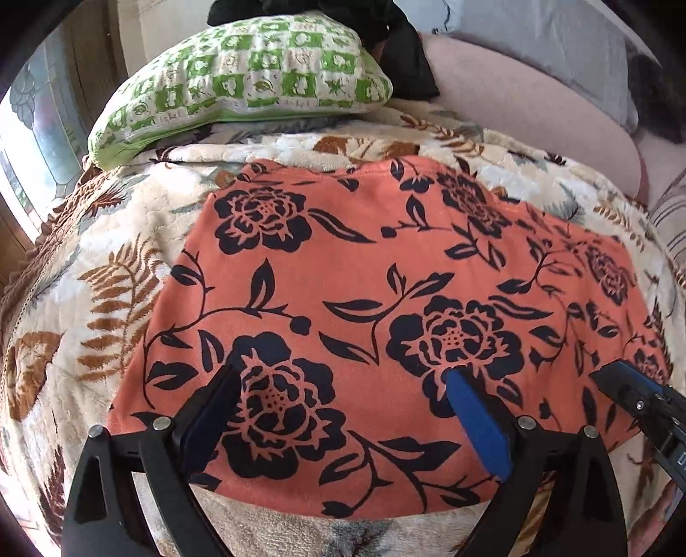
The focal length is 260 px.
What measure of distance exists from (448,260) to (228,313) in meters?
0.140

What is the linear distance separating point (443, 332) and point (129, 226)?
318 millimetres

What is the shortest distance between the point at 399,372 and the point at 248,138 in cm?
34.0

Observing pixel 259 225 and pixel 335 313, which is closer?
pixel 335 313

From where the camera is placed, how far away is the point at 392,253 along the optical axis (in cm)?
16.8

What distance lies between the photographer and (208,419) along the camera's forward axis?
0.077 metres

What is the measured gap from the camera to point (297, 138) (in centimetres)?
28.6

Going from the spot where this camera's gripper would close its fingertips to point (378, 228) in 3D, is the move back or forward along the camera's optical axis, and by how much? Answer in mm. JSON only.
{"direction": "forward", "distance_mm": 48}

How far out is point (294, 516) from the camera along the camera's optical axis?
0.287 feet

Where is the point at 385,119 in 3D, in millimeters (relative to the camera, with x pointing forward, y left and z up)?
(356, -70, 286)

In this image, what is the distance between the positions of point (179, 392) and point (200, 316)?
45mm

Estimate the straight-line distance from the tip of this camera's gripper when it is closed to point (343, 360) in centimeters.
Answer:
0.4

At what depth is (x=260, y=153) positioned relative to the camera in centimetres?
25.1

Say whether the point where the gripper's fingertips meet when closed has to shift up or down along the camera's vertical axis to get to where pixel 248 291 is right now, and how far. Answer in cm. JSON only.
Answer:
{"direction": "up", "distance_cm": 3.6}

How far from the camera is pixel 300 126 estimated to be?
325 mm

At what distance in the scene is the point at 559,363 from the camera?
0.118 metres

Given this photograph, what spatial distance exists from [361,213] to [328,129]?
0.228 metres

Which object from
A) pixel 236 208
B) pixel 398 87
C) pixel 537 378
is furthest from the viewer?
pixel 398 87

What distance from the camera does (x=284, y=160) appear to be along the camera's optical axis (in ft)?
0.812

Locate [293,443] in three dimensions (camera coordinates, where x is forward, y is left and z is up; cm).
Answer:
(10.3, 2.2, -6.7)

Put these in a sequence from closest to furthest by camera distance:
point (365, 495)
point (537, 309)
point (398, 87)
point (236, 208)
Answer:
point (365, 495) < point (537, 309) < point (236, 208) < point (398, 87)

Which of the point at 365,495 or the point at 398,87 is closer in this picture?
the point at 365,495

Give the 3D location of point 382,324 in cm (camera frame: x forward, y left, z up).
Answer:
(14.0, -2.2, -1.6)

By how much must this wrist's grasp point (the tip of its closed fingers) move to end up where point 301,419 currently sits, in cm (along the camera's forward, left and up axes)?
(-2.1, 1.8, -2.3)

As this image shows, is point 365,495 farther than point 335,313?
No

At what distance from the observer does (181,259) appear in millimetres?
151

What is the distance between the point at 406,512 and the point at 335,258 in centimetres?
14.6
